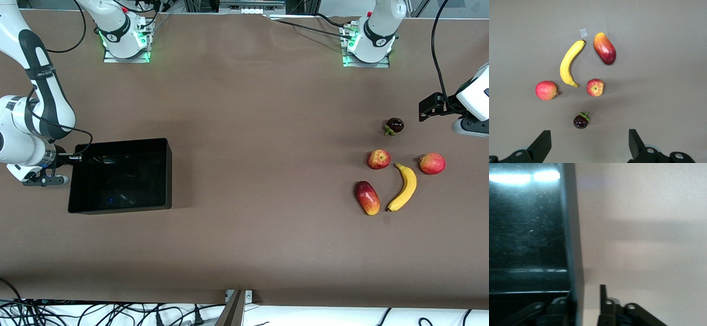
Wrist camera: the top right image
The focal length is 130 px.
How much approach distance remains between the fingertips and the banana at (565,66)?
[A] 0.159 m
[B] 0.343 m
[C] 1.606 m
[D] 0.742 m
[B] 0.343 m
How much approach distance remains between the fingertips and the apple at (595,87)?
[A] 1.038 m
[B] 0.331 m
[C] 1.838 m
[D] 0.586 m
[B] 0.331 m
Check whether the end effector's approach axis comes within 0.03 m of the apple at (595,87).
[A] Yes
[B] No
[A] Yes
Up or down, and how much, to bring the fingers in line with the banana at (565,66) in the wrist camera picture?
[A] up by 0.095 m
[B] down by 0.095 m
[A] up by 0.095 m
